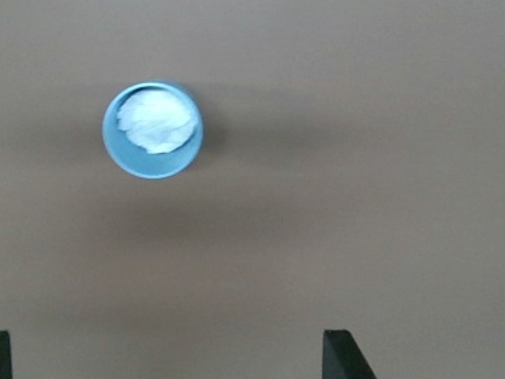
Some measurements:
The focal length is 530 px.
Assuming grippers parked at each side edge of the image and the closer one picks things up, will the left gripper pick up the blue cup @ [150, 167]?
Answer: Yes
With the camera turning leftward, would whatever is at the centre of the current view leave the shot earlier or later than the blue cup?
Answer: Earlier
